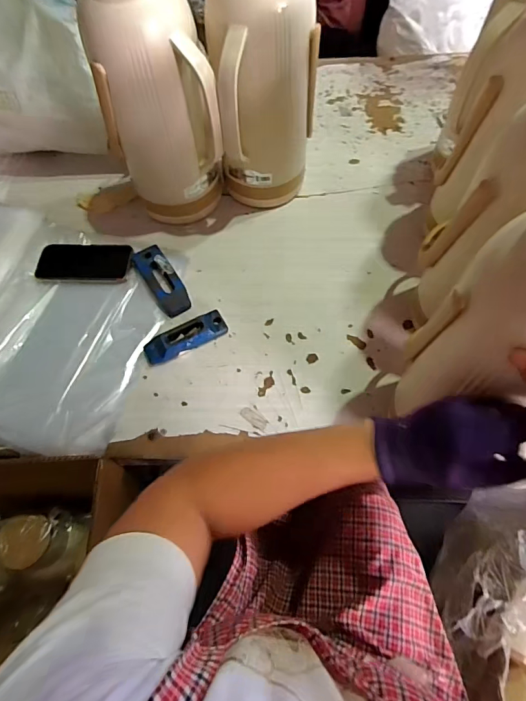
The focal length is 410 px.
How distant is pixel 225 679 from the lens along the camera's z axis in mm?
258

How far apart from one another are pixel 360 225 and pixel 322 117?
0.318 meters

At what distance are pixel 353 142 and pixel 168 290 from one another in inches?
20.48

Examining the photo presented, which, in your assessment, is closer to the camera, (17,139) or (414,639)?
(414,639)

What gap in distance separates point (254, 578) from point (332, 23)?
5.264ft

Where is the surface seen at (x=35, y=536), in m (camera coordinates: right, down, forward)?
(-0.425, 0.348, 0.768)

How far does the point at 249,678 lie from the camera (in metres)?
0.268

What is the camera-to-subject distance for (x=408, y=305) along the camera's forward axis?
0.684 m

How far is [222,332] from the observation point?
2.167 ft

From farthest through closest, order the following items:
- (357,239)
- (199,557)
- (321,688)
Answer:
(357,239) → (199,557) → (321,688)

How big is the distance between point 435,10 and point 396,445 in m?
1.143

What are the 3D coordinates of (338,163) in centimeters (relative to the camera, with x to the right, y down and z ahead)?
(15.7, -38.7, 84.8)

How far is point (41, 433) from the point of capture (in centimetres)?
59.1

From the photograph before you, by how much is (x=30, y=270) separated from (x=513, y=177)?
73.3 centimetres

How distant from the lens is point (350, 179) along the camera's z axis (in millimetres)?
830

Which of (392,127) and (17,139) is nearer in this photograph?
(17,139)

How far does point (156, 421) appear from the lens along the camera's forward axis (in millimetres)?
608

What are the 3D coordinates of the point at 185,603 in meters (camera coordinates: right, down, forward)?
(-0.057, 0.186, 0.302)

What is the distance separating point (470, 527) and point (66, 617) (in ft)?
2.411

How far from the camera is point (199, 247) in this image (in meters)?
0.756

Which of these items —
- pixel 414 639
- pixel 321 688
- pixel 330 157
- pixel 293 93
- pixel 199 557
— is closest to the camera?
pixel 321 688

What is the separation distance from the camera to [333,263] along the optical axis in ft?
2.415

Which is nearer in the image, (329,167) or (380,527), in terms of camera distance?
(380,527)
